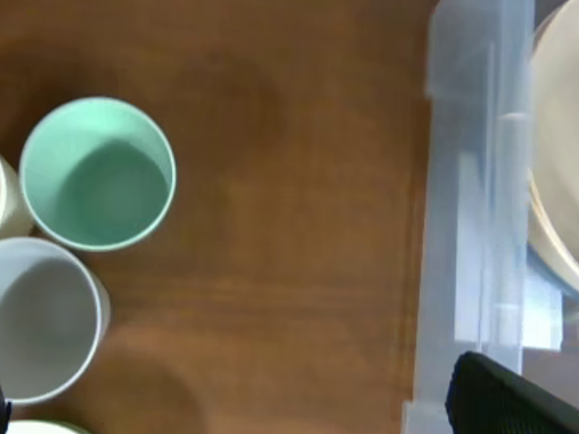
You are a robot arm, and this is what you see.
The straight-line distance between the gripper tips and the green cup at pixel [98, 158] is 25.8 cm.
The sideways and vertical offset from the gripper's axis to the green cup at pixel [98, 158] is 8.6 cm left and 4.9 cm down.
